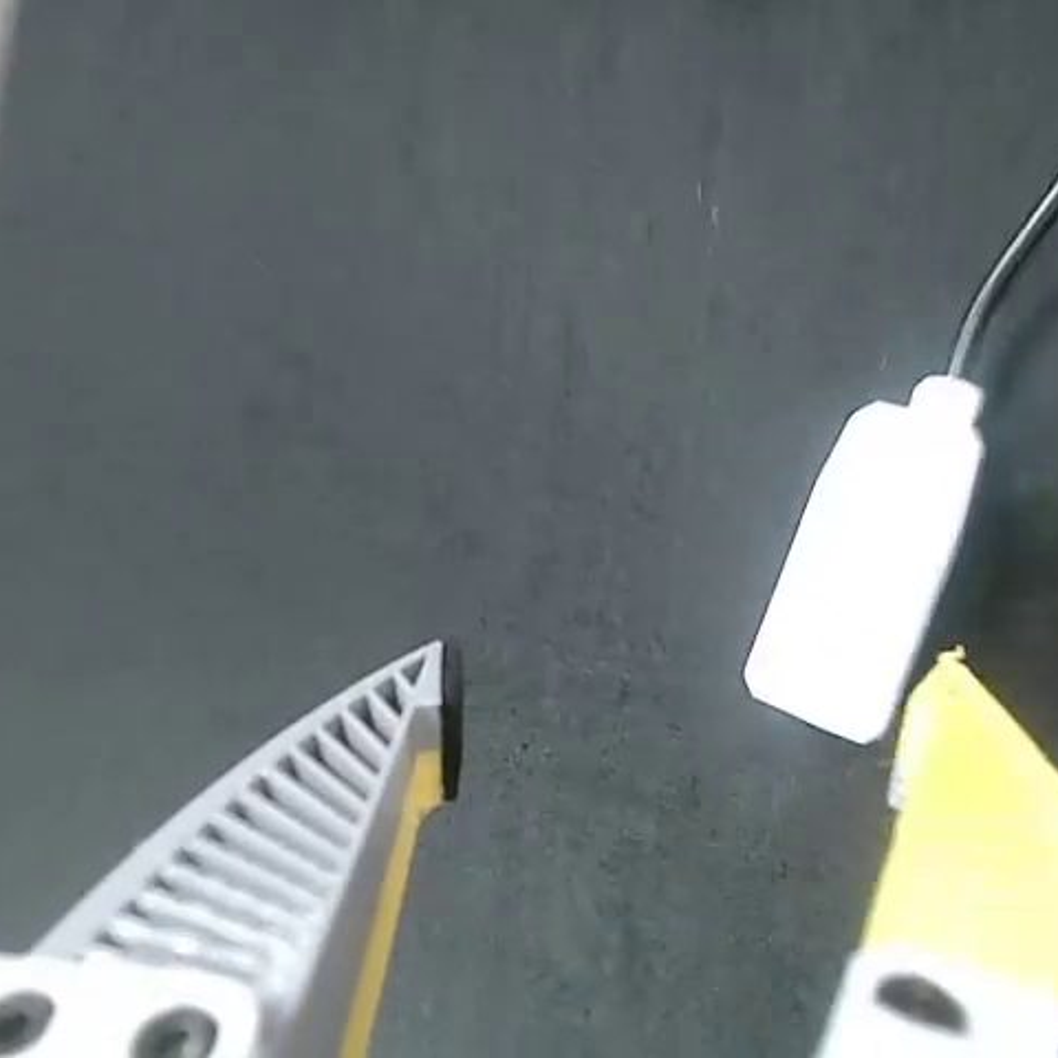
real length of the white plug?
~5.9 cm.
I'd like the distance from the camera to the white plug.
~14.8 cm.
